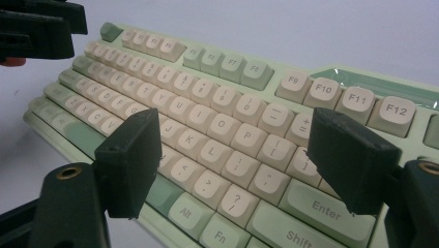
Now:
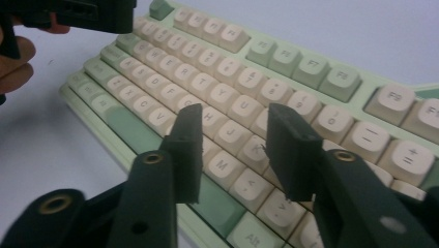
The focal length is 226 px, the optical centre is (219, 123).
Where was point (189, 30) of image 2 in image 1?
[136, 47]
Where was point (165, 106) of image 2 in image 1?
[116, 116]
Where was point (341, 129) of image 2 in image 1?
[254, 112]
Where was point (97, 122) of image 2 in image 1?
[59, 139]
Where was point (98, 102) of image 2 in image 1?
[58, 121]
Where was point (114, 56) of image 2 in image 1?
[71, 78]
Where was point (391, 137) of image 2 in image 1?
[294, 113]
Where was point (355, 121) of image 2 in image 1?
[267, 104]
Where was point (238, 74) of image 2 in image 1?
[174, 80]
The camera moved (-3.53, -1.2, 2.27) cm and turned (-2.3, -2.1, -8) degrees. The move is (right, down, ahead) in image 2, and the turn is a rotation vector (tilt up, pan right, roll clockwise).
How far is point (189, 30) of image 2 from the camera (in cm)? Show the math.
Match in image 1: (136, 47)
Lens distortion: small
Without the rotation = (136, 47) rotated by (2.3, 2.1, 8) degrees = (156, 27)
Parallax in x = 156 - 189 = -33 px
Pixels from centre = 156 - 219 = -63 px
Depth = (focal length * move right - pixels from centre * move ahead) / parallax = (226 * (-3.53) - (-63) * 2.27) / (-33) = (-797.78 - (-143.01)) / (-33) = -654.77 / (-33) = 19.8 cm
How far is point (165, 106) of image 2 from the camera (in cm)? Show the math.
Match in image 1: (116, 116)
Lens distortion: small
Without the rotation = (116, 116) rotated by (2.3, 2.1, 8) degrees = (128, 94)
Parallax in x = 128 - 165 = -37 px
Pixels from centre = 128 - 219 = -91 px
Depth = (focal length * move right - pixels from centre * move ahead) / parallax = (226 * (-3.53) - (-91) * 2.27) / (-37) = (-797.78 - (-206.57)) / (-37) = -591.21 / (-37) = 16.0 cm
